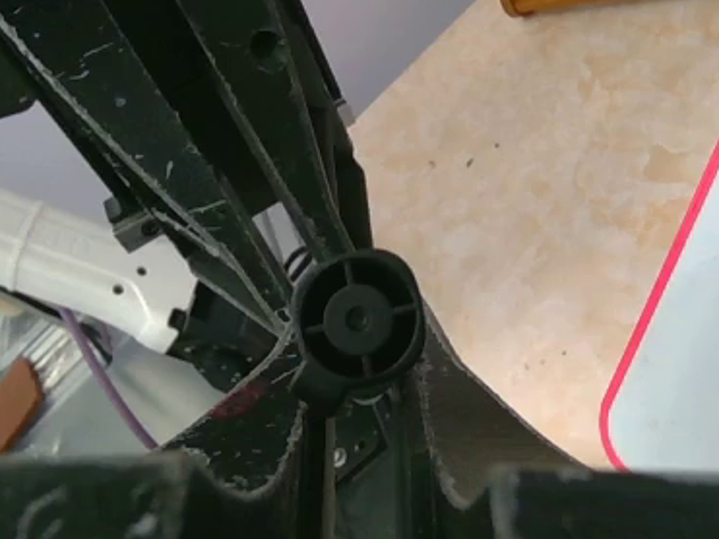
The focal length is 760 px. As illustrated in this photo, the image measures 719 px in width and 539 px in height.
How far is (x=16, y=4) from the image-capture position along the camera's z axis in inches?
6.30

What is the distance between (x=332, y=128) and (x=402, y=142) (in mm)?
510

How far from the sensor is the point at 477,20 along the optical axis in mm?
726

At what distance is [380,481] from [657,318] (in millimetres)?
241

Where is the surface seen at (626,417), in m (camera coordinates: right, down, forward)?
(0.141, 0.077, 0.400)

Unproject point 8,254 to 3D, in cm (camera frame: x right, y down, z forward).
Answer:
(-22.1, -1.0, 48.8)

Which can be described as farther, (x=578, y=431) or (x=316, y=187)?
(x=578, y=431)

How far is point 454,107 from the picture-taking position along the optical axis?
686mm

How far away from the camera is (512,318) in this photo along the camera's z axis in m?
0.533

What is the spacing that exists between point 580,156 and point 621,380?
212 millimetres

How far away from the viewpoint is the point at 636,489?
0.038 metres

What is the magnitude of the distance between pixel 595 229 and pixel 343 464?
249 mm

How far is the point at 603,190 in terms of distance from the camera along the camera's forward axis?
528 millimetres

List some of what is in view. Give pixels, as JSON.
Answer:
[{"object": "round black end cap", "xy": [357, 322]}]

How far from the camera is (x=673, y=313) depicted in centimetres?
36.7

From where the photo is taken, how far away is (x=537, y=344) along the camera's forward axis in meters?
0.509

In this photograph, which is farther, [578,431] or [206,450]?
[578,431]

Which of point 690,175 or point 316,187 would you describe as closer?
point 316,187
